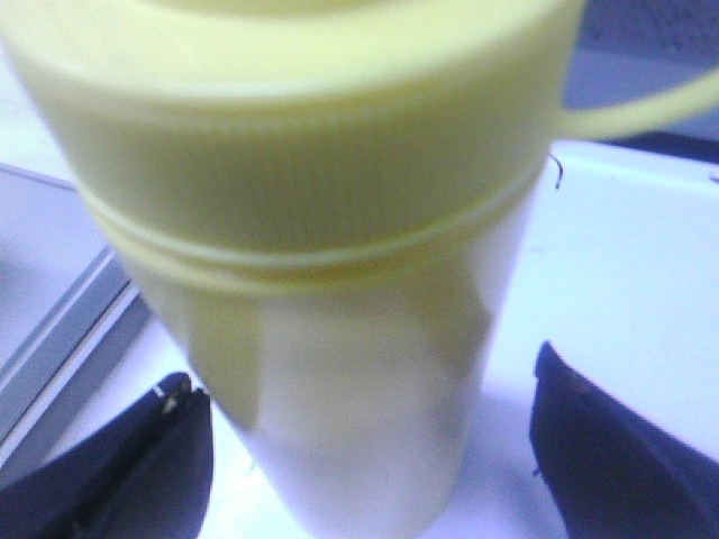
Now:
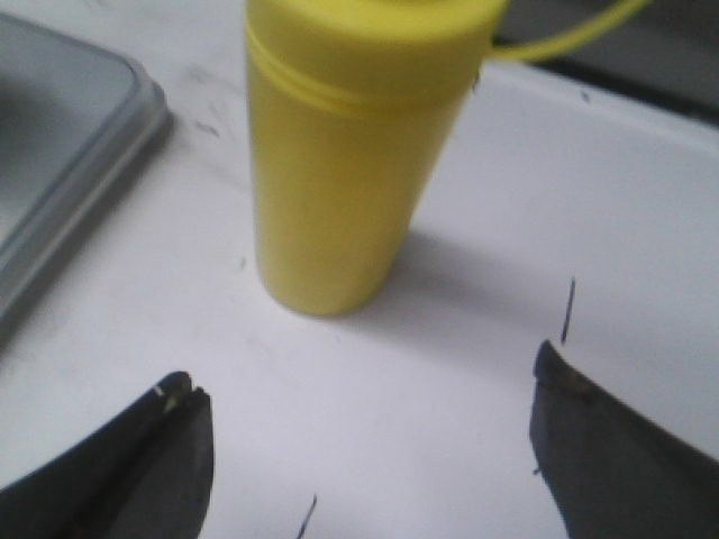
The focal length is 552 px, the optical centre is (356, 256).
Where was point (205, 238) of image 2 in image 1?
hidden
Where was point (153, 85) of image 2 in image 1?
hidden
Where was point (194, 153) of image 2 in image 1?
hidden
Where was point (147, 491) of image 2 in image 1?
on the gripper
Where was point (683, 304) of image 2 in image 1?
out of view
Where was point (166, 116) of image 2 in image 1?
hidden
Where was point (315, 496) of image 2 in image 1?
out of view
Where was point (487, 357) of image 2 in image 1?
out of view
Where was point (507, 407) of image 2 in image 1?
out of view
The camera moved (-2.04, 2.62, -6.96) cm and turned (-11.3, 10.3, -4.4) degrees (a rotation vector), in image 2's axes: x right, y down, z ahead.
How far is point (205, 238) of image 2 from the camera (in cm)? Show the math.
Match in image 1: hidden, so can't triangulate
Estimated depth ≈ 26.4 cm
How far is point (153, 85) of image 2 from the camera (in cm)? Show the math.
Match in image 1: hidden, so can't triangulate
Estimated depth ≈ 26.6 cm
